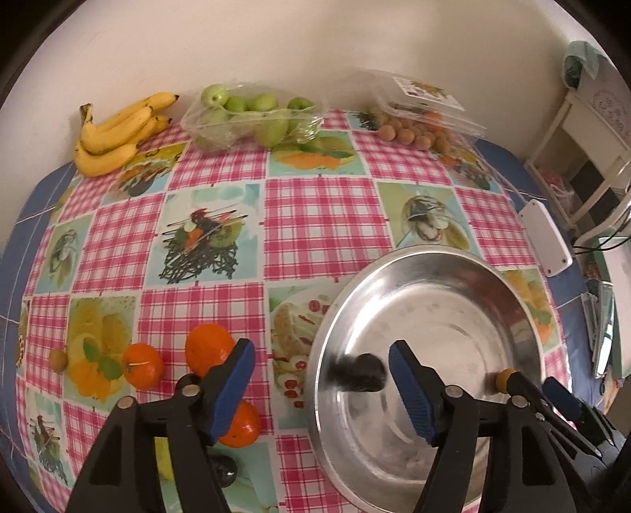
The picture puts the dark fruit at pixel <363, 373> at a depth of 6.1 inches.
Along the camera's viewing axis, the checked tablecloth at pixel <323, 213> is 9.3 inches out.
The nearer to the camera, of point <452, 402> and point <417, 474>, is point <452, 402>.
The 3D distance between the dark fruit at pixel <363, 373> and the checked tablecloth at pixel <323, 213> comes to 6.1 inches.
